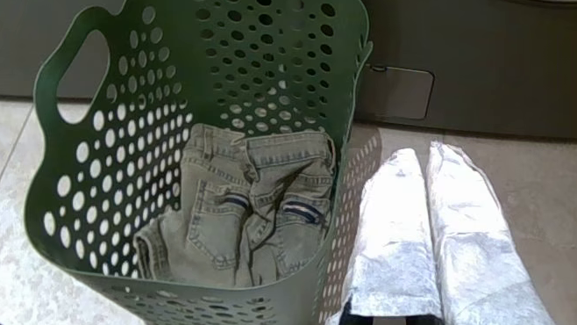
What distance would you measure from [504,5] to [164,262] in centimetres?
52.6

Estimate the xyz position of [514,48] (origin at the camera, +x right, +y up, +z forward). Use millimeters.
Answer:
(292, 148, 705)

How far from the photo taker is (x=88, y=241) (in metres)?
0.622

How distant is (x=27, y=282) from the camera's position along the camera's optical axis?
0.822 metres

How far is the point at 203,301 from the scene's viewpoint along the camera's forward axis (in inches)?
20.77

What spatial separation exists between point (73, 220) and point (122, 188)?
0.095m

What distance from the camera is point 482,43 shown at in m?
0.703

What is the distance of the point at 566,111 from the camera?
0.800 meters

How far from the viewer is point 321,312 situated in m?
0.774

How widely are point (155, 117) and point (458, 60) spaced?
0.397 m

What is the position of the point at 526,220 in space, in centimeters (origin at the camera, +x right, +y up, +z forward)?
(36.5, -8.9, 82.4)

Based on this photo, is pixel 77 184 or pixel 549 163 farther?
pixel 549 163

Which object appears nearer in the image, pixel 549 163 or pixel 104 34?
pixel 104 34

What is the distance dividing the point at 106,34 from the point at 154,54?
0.315 feet

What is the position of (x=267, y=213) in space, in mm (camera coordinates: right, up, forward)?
(-26, -71, 806)

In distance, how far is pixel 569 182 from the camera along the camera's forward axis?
0.855 m

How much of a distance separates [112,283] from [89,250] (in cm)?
11.8

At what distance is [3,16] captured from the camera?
0.814 m

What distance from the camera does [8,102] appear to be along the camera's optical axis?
997 mm

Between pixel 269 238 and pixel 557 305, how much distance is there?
0.418 metres
